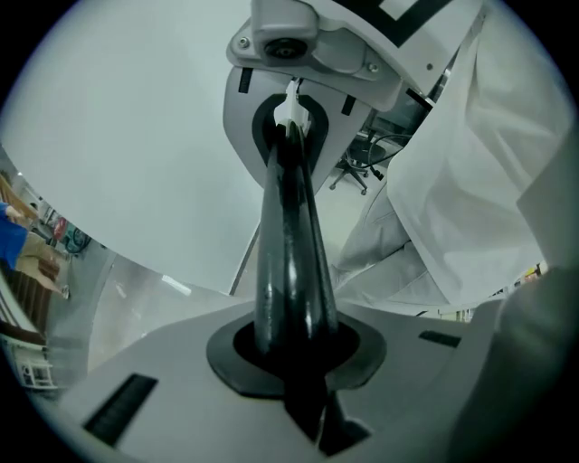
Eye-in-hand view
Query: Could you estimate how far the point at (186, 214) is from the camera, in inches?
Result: 15.4 in or so.
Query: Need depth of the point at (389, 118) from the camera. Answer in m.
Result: Somewhere near 1.548 m.
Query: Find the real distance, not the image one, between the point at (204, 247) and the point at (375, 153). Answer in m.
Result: About 1.705 m.
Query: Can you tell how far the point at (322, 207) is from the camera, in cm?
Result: Around 140.2 cm.
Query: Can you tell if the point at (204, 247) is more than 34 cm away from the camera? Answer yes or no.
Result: Yes
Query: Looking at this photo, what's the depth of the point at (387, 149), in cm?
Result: Depth: 193.2 cm.
